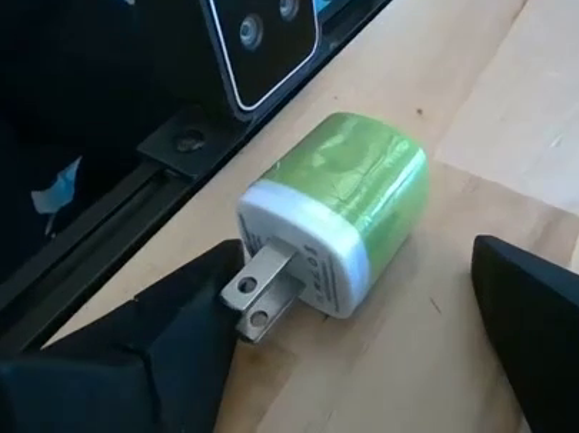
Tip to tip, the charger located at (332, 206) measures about 1.9 inches.
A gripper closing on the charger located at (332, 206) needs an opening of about 1.1 inches.
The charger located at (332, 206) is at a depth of 3.2 inches.
